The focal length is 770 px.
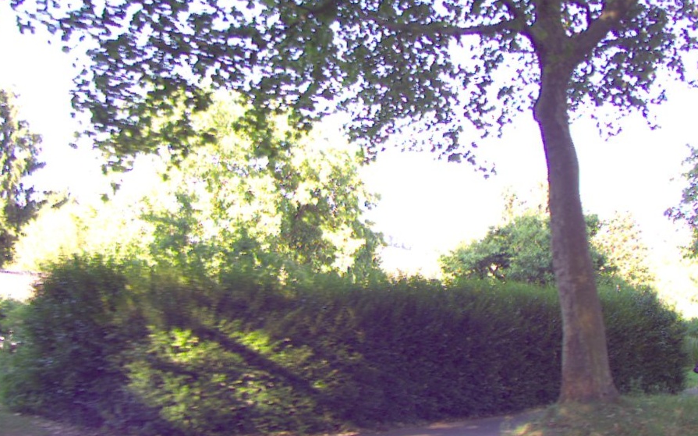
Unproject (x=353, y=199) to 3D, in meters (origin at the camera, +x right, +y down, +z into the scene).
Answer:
(0.25, -1.18, 53.64)

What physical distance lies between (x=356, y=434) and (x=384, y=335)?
7.41 ft

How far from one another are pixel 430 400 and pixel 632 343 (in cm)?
896

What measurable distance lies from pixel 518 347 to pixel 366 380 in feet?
17.4

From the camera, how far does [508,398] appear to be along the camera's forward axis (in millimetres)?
17432

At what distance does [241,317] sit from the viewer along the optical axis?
12234mm

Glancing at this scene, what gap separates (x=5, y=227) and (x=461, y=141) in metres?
50.9

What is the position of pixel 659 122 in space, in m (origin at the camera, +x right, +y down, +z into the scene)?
(5.96, -1.73, 15.90)

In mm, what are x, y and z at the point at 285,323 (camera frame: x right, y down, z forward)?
(-1068, 1682, 12747)

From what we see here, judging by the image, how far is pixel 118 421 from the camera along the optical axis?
1176 centimetres

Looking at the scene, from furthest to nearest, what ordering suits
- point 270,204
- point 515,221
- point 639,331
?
point 270,204 → point 515,221 → point 639,331

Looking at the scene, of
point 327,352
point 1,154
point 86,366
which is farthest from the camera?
point 1,154

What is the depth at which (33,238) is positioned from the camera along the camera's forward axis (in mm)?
54316

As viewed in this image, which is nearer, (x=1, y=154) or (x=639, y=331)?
(x=639, y=331)

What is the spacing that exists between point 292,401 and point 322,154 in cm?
3948

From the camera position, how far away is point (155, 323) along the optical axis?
11679 mm

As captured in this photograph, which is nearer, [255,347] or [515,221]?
[255,347]

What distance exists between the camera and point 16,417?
41.5ft

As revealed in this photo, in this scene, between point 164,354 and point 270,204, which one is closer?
point 164,354

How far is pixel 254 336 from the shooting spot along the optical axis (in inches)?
484

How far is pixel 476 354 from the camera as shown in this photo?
16.4 m

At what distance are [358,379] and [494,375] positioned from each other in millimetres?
4526

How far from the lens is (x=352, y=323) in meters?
14.1
